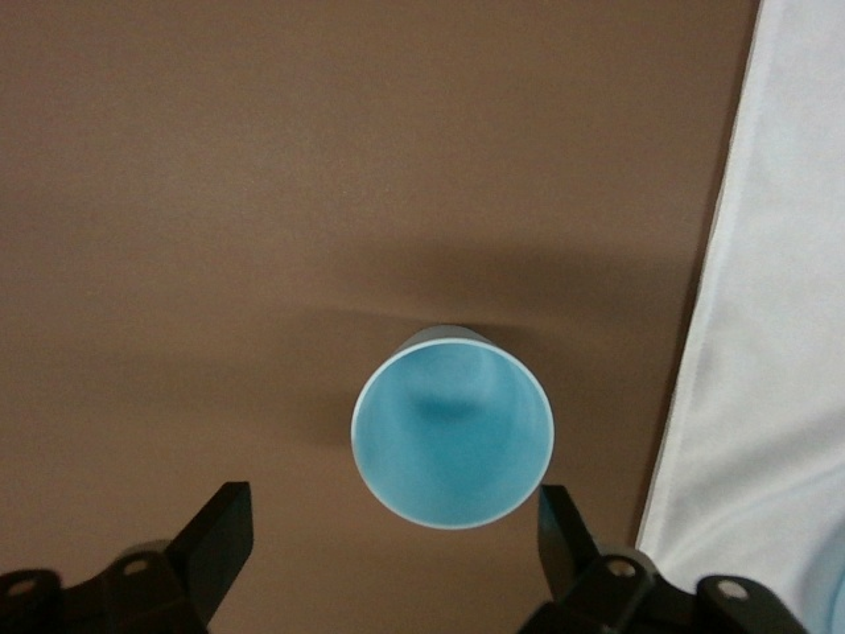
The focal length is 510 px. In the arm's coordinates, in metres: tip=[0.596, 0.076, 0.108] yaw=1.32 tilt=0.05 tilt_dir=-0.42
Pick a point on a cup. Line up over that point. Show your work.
Cup: pixel (452, 431)
Spot straight below the gripper: (408, 415)
Error right in the picture ≈ 0.022 m
Error up in the picture ≈ -0.009 m
Picture right, in the arm's axes = (cos(yaw), sin(yaw)) = (cos(1.32), sin(1.32)) = (0.248, 0.969)
Picture up, in the arm's axes = (-sin(yaw), cos(yaw)) = (-0.969, 0.248)
Move = error right × picture right + error up × picture up = 0.022 × (0.248, 0.969) + (-0.009) × (-0.969, 0.248) = (0.014, 0.019) m
Target = tip + move = (0.596, 0.076) + (0.014, 0.019) = (0.610, 0.095) m
Distance to move = √(0.014² + 0.019²) = 0.024 m
Lined up before the move (within 0.02 m)? 0.024 ≥ 0.02, so no
